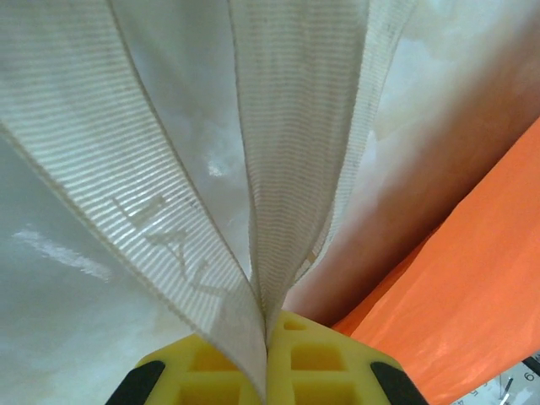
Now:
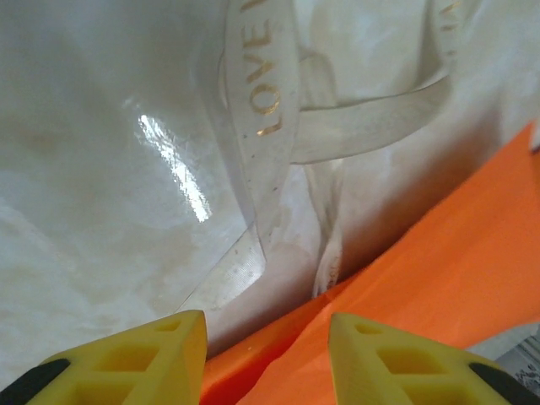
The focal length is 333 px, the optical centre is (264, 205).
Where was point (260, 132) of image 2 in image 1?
moved
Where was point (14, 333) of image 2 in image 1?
out of view
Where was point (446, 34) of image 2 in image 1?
out of view
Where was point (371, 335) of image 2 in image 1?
on the gripper
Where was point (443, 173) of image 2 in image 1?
[473, 123]
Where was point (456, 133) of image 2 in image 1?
[487, 50]
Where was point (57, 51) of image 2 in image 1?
out of view
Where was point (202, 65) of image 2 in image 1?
out of view
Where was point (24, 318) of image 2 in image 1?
out of view
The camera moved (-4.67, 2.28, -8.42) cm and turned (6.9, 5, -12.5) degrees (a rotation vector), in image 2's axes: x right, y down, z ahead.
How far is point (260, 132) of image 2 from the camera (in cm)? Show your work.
Same point in image 1: it moved, so can't triangulate
Depth ≈ 14.6 cm
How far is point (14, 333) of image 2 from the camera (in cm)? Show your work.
Same point in image 1: out of view, so can't triangulate
Depth ≈ 15.1 cm
